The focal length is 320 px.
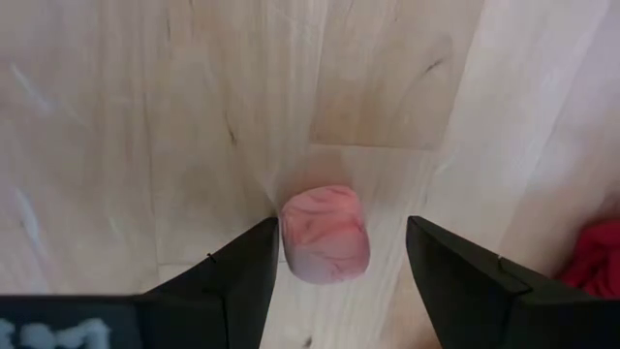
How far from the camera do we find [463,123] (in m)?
0.12

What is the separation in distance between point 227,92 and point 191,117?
13 millimetres

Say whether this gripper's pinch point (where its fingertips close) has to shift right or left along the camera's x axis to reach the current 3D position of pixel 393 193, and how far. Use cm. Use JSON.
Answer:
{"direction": "right", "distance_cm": 2.2}

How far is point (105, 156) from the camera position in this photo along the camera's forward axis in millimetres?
94

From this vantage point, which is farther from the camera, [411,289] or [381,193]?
[411,289]

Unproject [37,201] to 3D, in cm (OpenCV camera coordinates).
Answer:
(-8.4, 0.8, 9.6)

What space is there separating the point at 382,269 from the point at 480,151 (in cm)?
6.5

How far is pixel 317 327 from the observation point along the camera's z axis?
147mm

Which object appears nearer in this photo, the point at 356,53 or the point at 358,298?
the point at 356,53

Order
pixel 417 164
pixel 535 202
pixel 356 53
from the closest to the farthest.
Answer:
pixel 356 53, pixel 417 164, pixel 535 202

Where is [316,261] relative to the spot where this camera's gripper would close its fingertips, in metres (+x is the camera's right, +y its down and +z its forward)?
(-0.009, 0.008, -0.012)

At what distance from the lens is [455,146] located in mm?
119

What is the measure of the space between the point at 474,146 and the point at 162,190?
0.12 m

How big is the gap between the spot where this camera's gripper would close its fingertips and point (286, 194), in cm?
2.3

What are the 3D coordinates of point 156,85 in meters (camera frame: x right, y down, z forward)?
(-0.044, -0.026, 0.089)

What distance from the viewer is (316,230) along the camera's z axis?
9.7 centimetres

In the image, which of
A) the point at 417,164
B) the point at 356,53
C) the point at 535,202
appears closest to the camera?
the point at 356,53

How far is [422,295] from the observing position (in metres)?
0.09

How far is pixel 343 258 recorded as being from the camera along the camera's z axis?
0.320 ft

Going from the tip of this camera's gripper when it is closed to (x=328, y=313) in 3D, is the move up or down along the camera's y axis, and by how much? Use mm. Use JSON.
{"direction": "down", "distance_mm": 45}

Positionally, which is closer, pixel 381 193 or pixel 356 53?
pixel 356 53

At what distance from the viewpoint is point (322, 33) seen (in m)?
0.09

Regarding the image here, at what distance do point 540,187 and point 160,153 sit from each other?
0.16m

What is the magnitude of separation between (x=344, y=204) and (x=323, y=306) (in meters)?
0.07

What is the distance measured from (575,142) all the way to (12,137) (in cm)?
20.2

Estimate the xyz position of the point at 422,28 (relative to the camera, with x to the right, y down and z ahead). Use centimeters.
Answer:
(3.4, -4.5, 9.6)

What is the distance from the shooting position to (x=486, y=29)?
0.10 m
